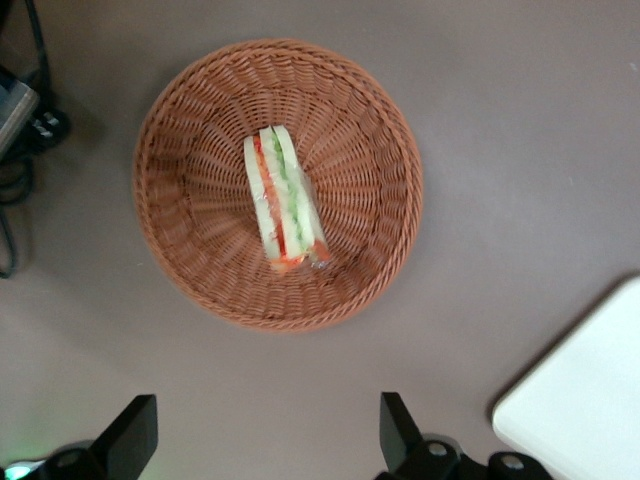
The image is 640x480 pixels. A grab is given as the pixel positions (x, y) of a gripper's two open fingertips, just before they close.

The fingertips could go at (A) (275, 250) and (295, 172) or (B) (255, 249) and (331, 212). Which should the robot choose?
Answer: B

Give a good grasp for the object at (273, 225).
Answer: [[247, 224], [324, 200]]

